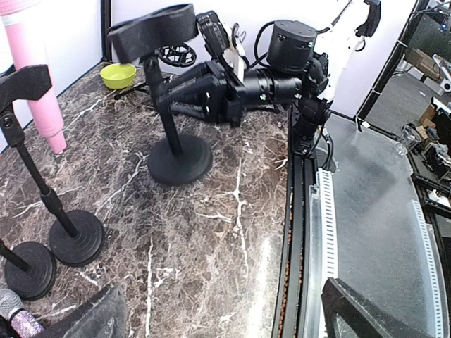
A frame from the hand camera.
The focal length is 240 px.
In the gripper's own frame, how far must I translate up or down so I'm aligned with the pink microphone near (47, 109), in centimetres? up 6.3 cm
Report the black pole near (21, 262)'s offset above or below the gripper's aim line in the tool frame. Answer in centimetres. down 16.1 cm
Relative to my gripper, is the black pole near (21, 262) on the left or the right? left
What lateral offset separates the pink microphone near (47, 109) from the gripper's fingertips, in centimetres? left 17.8 cm
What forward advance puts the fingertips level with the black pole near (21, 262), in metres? 0.129 m
